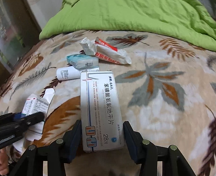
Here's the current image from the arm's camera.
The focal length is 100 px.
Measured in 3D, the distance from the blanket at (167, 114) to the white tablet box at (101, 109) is one hundred seven millimetres.
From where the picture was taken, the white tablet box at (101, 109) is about one hundred seventeen millimetres away.
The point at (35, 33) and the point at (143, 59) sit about one thousand one hundred forty-three millimetres from each other.
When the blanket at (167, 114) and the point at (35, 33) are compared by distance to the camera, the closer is the blanket at (167, 114).
